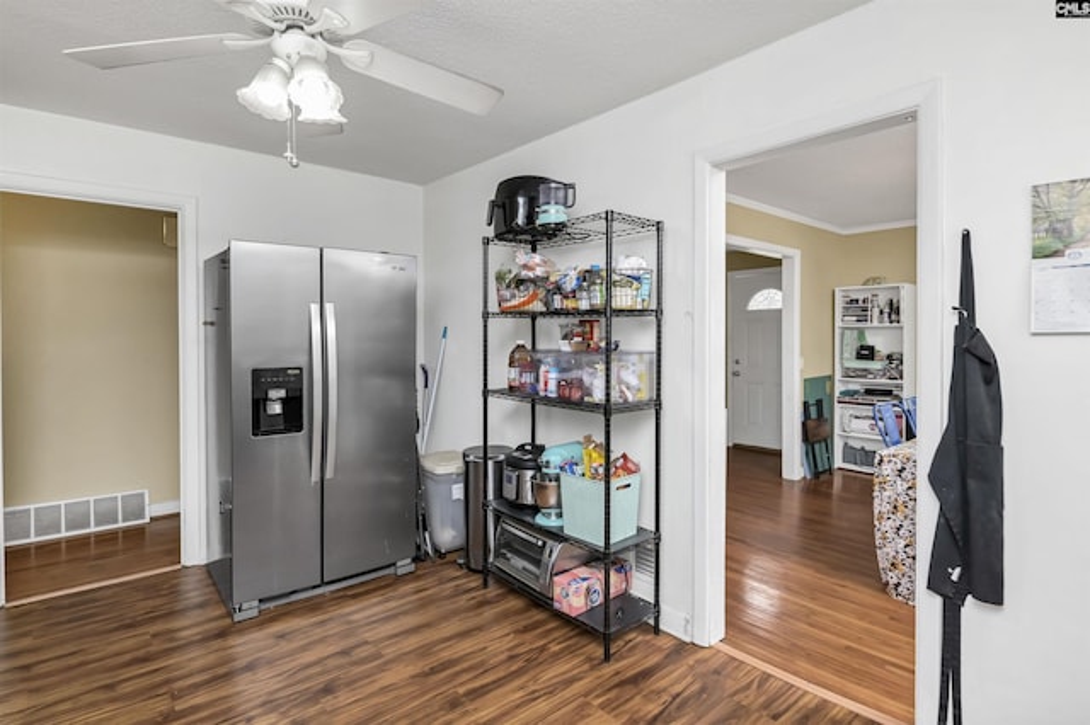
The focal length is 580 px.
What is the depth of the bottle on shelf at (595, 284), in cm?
266.2
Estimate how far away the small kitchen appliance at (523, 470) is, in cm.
310.7
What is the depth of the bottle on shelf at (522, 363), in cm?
315.2
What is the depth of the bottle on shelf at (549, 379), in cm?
288.7
